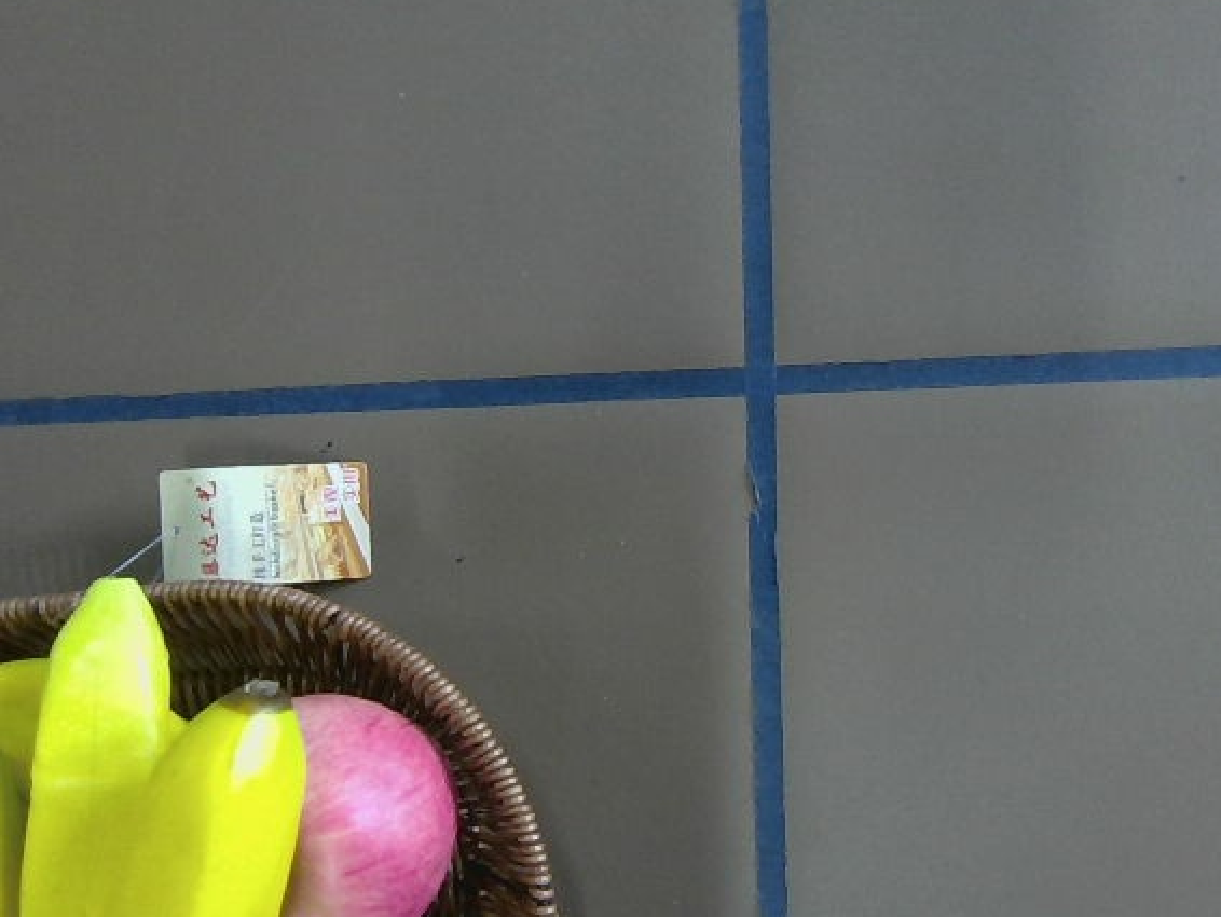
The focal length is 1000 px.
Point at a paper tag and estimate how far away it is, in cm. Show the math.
Pixel: (262, 523)
Opposite edges: (163, 529), (368, 520)
Size in pixels = √((368 - 163)² + (529 - 520)²) = 205 px
True size ≈ 7.1 cm
Distance from the camera = focal length · true size / size in pixels = 1000 · 7.1 / 205 = 34.6 cm
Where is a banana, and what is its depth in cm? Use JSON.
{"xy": [188, 915], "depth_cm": 24.2}
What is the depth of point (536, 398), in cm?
35.8
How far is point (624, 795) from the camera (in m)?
0.35
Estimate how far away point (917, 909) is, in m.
0.34
